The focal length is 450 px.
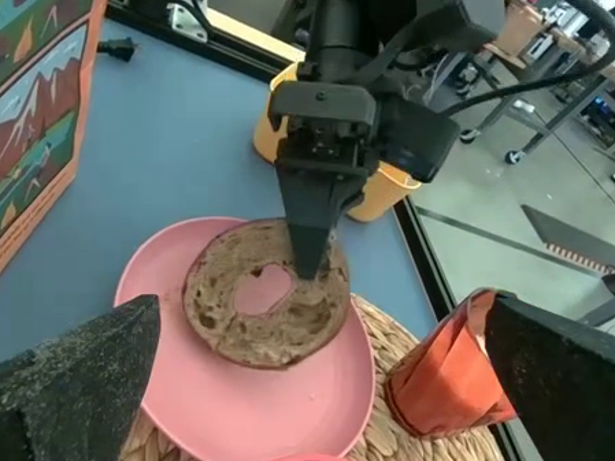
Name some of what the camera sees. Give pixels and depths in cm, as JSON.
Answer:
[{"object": "plate", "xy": [258, 413], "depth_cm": 28.6}]

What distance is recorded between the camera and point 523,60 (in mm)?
3293

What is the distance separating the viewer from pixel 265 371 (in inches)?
12.35

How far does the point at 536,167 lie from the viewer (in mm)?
4181

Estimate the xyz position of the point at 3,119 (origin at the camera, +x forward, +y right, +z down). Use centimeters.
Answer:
(18.6, -13.6, -5.0)

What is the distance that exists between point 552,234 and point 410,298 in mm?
3219

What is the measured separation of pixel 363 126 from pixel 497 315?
17.3 cm

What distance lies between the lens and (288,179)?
28.2 centimetres

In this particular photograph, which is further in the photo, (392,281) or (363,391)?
(392,281)

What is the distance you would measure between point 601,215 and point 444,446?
4.590m

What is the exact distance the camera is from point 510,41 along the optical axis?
3.100m

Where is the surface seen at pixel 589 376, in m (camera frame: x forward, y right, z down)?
(0.076, 0.047, 0.024)

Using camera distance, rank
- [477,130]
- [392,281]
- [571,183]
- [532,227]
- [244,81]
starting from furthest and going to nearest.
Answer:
[571,183] → [477,130] → [532,227] → [244,81] → [392,281]

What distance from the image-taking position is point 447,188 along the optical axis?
290.3 cm

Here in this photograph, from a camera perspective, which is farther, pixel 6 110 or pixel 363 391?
pixel 363 391

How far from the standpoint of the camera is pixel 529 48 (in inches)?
129.06

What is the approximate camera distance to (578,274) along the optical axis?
3.029 metres

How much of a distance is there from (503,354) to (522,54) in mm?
3701
